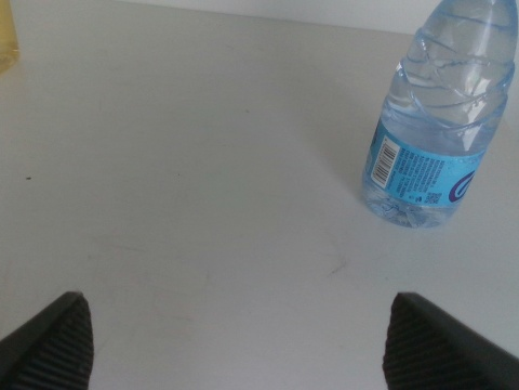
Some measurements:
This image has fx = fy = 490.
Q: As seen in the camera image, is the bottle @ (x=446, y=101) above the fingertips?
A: yes
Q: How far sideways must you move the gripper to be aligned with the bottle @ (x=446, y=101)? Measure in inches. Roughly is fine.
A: 5 in to the right
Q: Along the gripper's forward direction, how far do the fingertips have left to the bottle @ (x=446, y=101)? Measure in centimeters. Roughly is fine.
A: 16 cm
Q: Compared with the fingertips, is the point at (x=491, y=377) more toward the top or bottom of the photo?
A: bottom
